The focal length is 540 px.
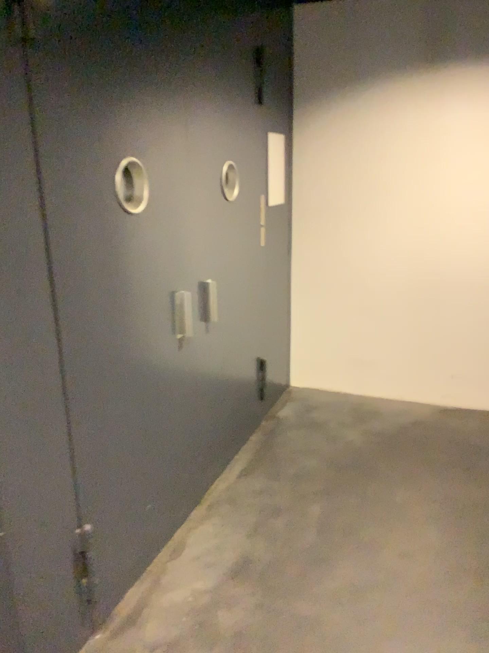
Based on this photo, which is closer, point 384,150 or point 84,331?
point 84,331

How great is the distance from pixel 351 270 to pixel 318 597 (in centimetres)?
222

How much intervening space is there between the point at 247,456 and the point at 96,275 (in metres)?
1.68

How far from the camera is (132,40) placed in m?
1.83

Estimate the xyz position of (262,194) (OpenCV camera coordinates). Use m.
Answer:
(0.11, -0.75, 3.22)

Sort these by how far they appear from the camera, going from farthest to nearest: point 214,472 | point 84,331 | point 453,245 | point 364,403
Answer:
point 364,403 > point 453,245 > point 214,472 > point 84,331

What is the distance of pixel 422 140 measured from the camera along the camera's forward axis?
3.35m

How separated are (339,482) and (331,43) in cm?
265

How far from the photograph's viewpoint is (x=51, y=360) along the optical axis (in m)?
1.61

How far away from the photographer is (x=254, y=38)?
9.41 ft

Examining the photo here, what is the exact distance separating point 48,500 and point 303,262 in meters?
2.57

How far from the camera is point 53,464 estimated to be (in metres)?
1.66

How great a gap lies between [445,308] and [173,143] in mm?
2228

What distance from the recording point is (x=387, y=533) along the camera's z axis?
2.43 meters

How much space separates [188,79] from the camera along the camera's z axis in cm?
223

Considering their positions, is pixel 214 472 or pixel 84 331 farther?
pixel 214 472

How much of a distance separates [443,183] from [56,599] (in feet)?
9.95

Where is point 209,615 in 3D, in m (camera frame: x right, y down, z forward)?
(-0.13, 1.10, 2.01)

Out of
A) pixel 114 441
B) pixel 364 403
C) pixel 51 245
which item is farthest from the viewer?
pixel 364 403

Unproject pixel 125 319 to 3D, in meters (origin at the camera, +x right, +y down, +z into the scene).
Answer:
(-0.43, 0.00, 1.96)

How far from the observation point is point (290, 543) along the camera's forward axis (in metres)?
2.38

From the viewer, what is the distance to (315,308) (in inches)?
153

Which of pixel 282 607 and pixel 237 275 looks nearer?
pixel 282 607
